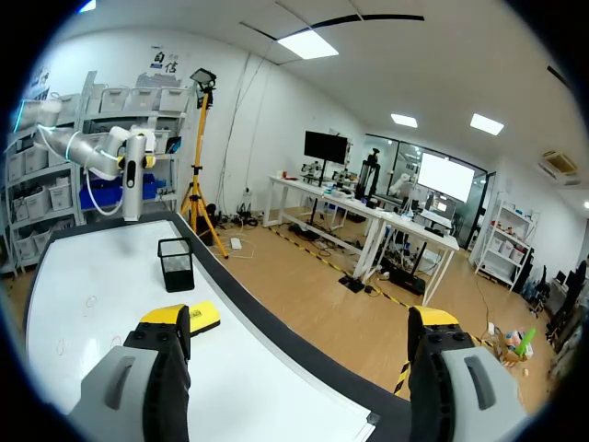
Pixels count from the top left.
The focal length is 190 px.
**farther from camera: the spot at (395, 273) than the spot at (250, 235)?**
No

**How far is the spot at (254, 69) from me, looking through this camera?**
Approximately 219 cm

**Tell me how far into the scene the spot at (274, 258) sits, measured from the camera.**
Approximately 206 cm

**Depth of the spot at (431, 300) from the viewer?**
Approximately 171 cm

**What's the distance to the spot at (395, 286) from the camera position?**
Approximately 192 cm

